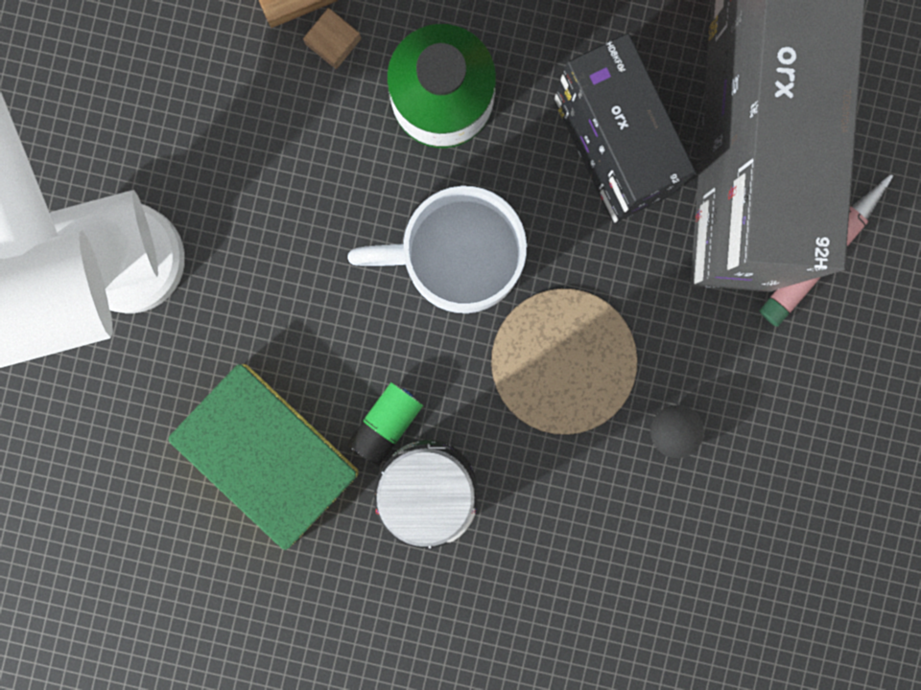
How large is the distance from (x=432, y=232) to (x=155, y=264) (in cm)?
20.9

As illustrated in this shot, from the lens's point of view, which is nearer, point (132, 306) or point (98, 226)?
point (98, 226)

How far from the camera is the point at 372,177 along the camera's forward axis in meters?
1.496

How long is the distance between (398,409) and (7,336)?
1.400 ft

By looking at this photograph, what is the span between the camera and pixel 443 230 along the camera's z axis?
4.893 ft

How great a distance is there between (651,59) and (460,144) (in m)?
0.140

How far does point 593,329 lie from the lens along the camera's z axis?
4.890 ft

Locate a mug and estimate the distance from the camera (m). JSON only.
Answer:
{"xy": [458, 249], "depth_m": 1.491}

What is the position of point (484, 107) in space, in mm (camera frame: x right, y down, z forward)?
(15, -148, 1398)

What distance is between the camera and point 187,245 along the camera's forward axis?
149.5 cm

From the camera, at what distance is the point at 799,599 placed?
58.72 inches

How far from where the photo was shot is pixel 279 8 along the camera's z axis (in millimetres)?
1473

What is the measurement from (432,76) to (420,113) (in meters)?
0.039

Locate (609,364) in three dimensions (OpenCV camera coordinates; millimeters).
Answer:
(99, 13, 1490)

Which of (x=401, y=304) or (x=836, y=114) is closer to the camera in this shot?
(x=836, y=114)

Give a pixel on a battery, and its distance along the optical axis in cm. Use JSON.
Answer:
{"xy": [385, 424], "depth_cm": 146.7}

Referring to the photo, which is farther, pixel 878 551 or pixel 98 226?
pixel 878 551

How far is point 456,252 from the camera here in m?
1.491

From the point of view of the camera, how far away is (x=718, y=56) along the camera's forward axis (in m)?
1.429
